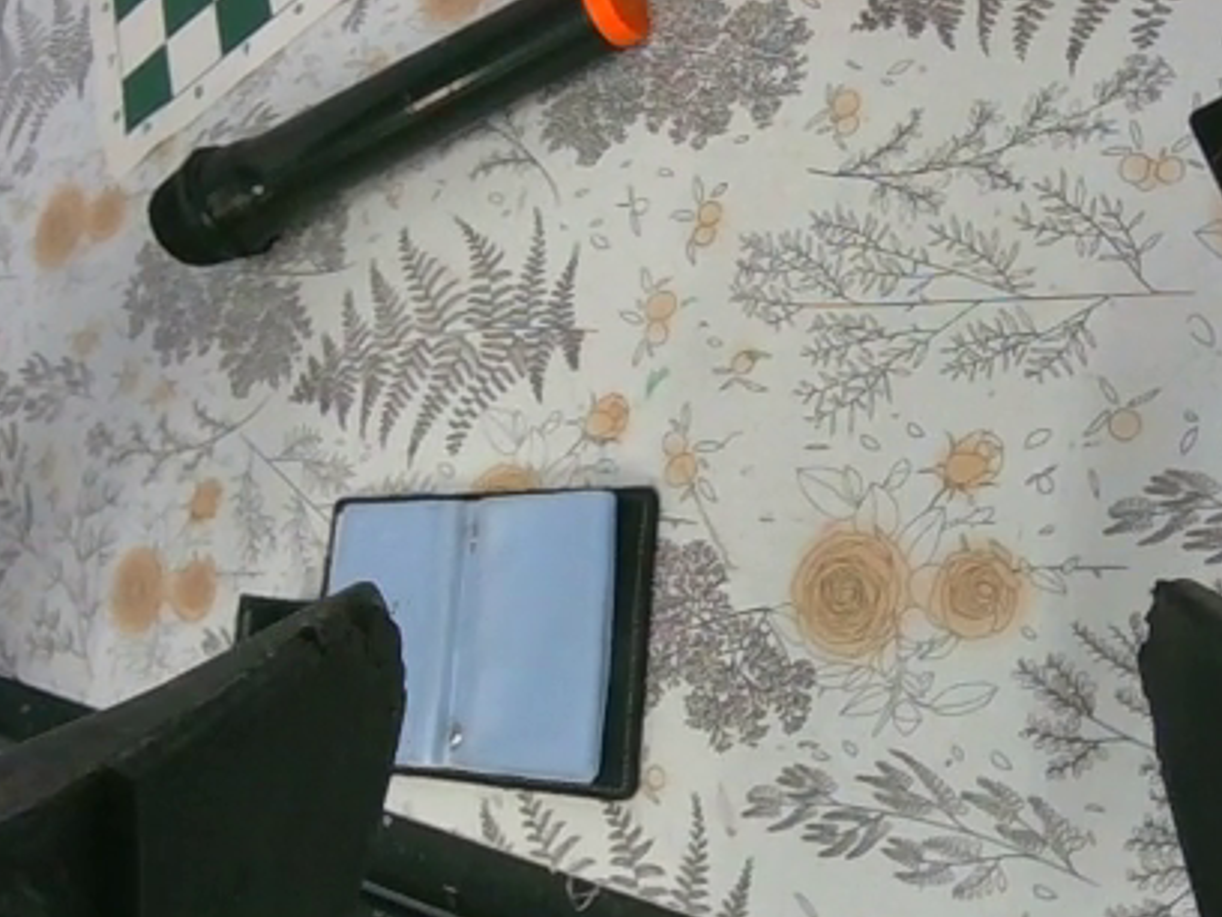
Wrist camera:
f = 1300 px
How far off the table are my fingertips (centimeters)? 22.9 cm.
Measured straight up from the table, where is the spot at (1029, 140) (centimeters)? 0.0 cm.
